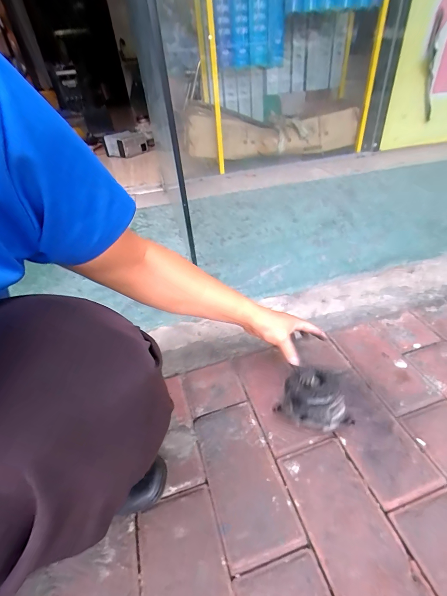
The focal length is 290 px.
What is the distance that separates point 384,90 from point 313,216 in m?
1.340

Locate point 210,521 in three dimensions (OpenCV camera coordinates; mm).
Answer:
(-20, 330, 434)

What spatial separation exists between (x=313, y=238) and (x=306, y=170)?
2.013 ft

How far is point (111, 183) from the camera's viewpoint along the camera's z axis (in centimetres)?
27.0

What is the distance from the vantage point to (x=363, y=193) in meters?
1.141

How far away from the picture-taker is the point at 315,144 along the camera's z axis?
4.640 feet

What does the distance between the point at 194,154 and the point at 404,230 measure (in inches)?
34.01

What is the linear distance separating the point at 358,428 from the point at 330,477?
0.340 ft

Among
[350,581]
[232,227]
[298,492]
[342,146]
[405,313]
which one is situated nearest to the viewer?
[350,581]

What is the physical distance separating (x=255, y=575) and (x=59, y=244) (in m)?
0.465

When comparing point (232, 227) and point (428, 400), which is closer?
point (428, 400)

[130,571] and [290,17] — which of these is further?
[290,17]

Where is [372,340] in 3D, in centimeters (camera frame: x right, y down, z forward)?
(34.9, 10.0, 68.9)

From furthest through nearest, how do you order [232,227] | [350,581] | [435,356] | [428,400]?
[232,227] > [435,356] > [428,400] > [350,581]

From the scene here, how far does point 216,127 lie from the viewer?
1166 mm

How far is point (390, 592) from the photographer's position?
361 mm

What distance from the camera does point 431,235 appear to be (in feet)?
3.309

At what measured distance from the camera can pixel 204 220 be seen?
1.004m

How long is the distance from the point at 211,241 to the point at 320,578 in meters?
0.816

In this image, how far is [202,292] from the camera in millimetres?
458

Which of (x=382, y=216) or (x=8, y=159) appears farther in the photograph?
(x=382, y=216)

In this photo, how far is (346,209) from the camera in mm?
1072

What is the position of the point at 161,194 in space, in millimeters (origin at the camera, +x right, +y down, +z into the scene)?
(-246, -409, 1163)
